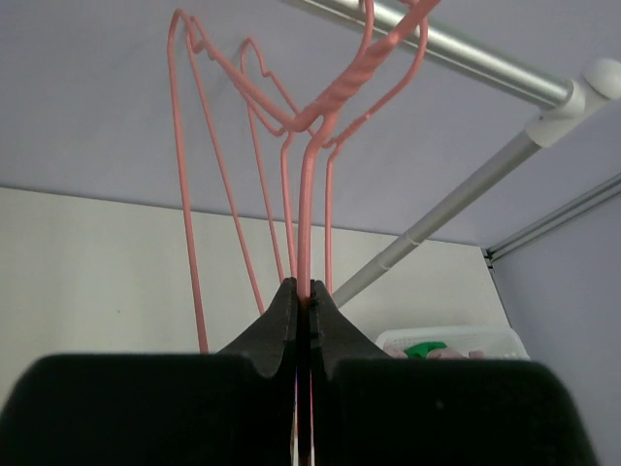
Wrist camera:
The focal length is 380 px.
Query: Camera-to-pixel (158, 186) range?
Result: 59.8 cm
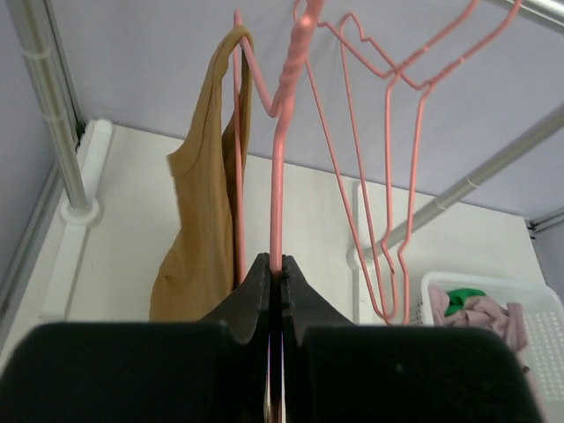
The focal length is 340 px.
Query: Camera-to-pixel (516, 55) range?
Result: 50.0 cm
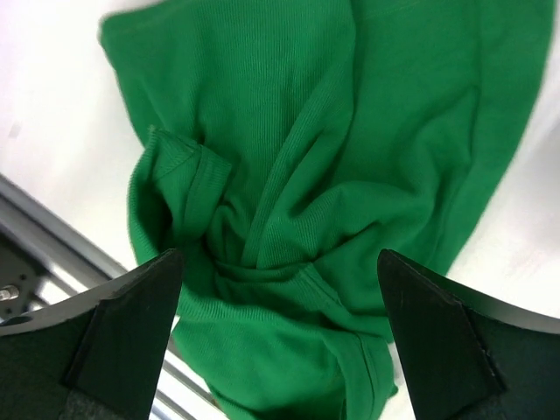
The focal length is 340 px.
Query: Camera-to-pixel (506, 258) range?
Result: 21.7 cm
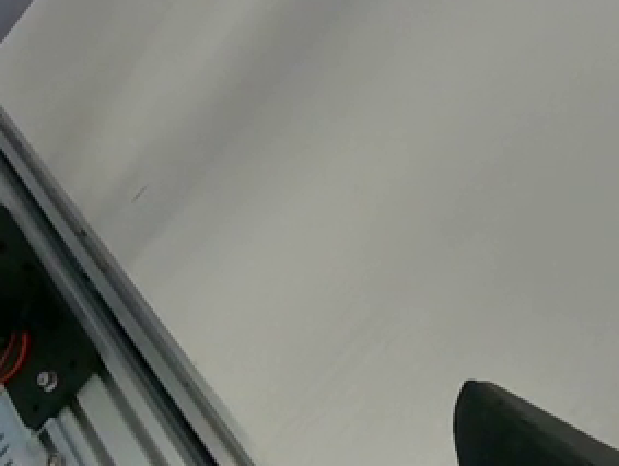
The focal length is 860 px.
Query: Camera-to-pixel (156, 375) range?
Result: 52.7 cm
